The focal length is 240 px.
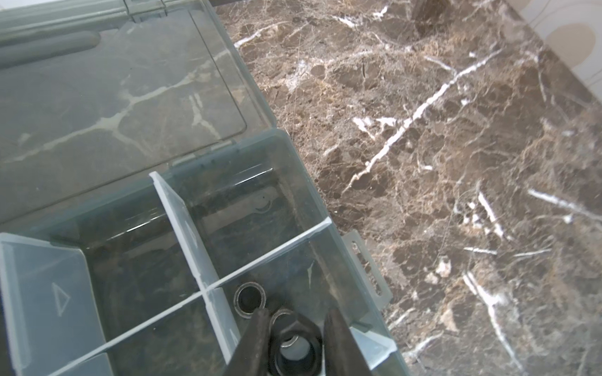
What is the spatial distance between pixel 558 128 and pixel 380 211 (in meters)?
0.240

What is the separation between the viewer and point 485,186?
22.7 cm

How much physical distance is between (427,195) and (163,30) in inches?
11.30

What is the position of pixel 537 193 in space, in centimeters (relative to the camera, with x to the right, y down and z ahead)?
(22.8, 0.5, 23.4)

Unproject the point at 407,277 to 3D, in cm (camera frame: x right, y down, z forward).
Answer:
(8.3, 6.6, 18.7)

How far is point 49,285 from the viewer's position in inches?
4.58

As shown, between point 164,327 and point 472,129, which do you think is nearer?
point 164,327

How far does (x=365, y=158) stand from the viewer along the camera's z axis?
216 millimetres

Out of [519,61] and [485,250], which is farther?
[519,61]

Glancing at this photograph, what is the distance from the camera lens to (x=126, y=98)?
0.197 metres

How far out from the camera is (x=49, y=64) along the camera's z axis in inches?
7.68

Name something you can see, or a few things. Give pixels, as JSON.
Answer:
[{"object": "open organiser box", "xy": [290, 168]}, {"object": "black nut", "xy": [294, 350]}, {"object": "dark ring", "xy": [249, 298]}]

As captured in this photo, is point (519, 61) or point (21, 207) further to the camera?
point (519, 61)

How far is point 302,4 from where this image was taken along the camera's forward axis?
26.8cm

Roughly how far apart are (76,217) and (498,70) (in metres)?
0.411

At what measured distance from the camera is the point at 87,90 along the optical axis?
193 millimetres

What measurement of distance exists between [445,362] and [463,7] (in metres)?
0.381

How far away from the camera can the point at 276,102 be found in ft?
0.722
